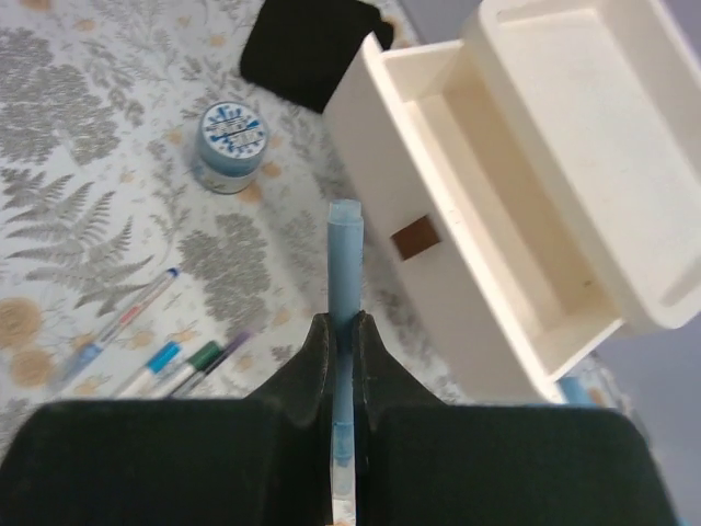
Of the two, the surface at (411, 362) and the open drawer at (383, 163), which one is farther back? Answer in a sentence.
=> Seen from the camera, of the surface at (411, 362) and the open drawer at (383, 163) the further one is the surface at (411, 362).
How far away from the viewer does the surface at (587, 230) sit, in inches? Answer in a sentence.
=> The surface at (587, 230) is at a depth of 11.8 inches.
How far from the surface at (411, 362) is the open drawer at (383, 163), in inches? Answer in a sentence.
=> The actual distance between the open drawer at (383, 163) and the surface at (411, 362) is close to 10.4 inches.
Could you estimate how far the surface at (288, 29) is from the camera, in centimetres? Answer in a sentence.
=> The estimated depth of the surface at (288, 29) from the camera is 52.8 centimetres.
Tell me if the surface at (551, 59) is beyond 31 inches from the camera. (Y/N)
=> N
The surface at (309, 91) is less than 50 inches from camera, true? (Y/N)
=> Y
